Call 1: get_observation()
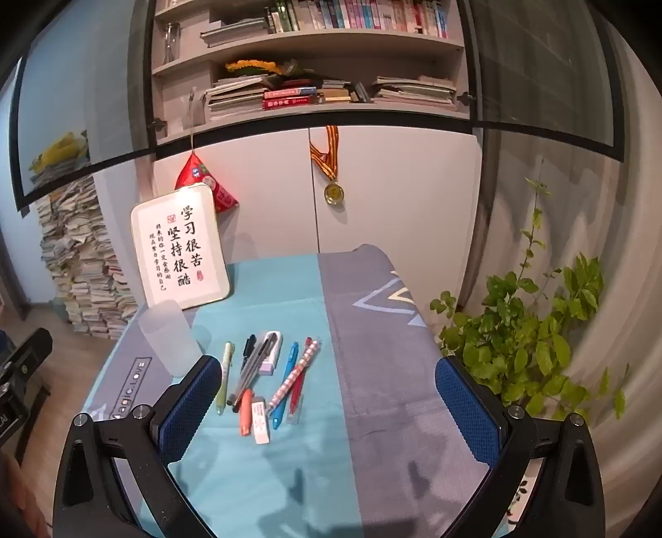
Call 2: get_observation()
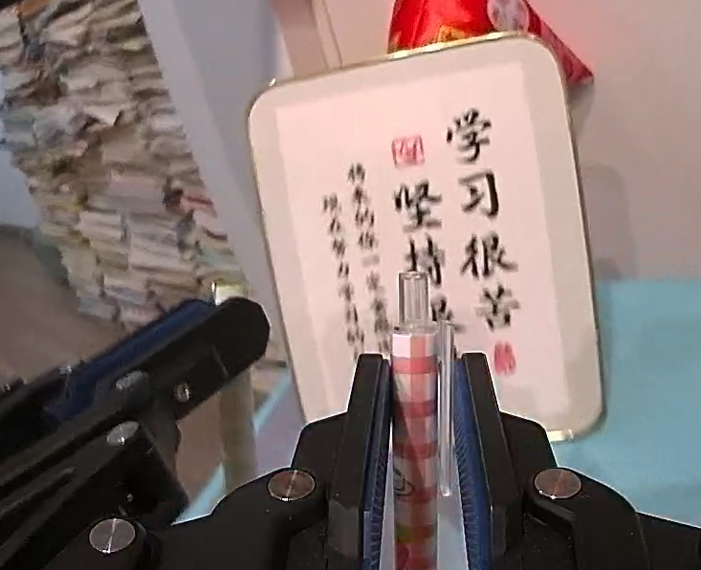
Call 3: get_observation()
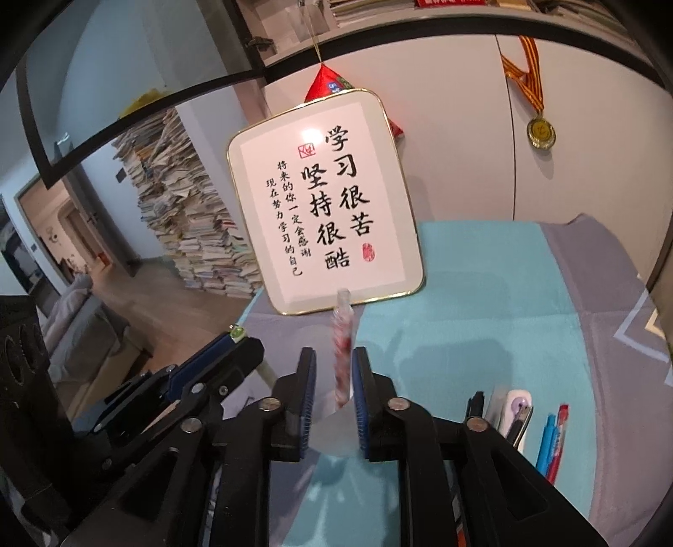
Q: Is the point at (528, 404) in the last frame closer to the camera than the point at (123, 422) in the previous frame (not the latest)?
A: no
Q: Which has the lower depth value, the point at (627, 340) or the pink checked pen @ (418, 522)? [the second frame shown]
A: the pink checked pen @ (418, 522)
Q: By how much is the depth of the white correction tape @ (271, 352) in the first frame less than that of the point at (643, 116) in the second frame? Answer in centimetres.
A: 16.2 cm
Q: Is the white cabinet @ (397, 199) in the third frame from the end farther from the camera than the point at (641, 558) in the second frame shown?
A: yes
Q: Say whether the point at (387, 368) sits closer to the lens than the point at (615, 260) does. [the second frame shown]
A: yes
